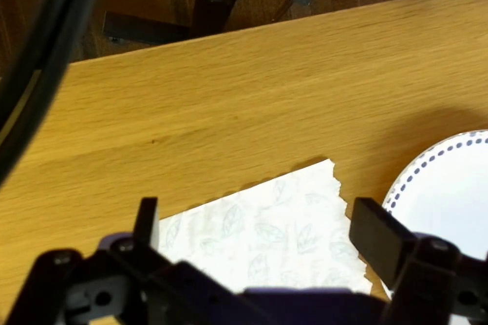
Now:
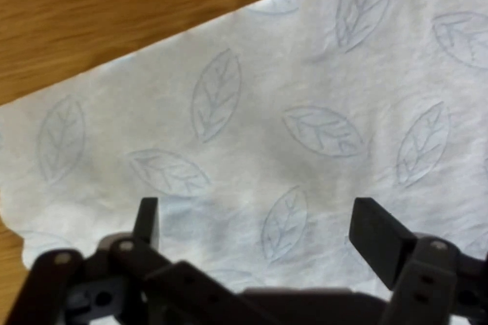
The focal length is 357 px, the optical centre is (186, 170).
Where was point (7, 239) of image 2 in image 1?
hidden
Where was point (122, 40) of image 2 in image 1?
[195, 200]
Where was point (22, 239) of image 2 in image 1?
hidden
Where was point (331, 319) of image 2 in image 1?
on the gripper
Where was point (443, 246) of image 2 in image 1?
on the gripper
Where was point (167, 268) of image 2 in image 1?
on the gripper
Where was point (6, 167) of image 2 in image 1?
hidden
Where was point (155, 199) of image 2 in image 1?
on the gripper
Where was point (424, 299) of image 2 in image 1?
on the gripper
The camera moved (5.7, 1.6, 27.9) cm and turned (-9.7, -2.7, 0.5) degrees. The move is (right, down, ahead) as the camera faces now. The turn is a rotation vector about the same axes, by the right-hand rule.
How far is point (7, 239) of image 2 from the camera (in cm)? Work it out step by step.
Match in image 1: hidden, so can't triangulate
Depth by eye ≈ 16.8 cm
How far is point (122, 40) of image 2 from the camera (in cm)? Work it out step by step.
Match in image 1: (195, 200)
Lens distortion: small
Corrected for the turn = (195, 200) rotated by (9.7, 2.7, -0.5) degrees = (212, 139)
Shift in y = 139 - 40 = 99 px
Pixels from centre = 139 - 170 = -31 px
Depth = (focal length × move down - pixels from centre × move ahead) / shift = (357 × 1.6 - (-31) × 27.9) / 99 = (571.2 - (-864.9)) / 99 = 1436.1 / 99 = 14.5 cm
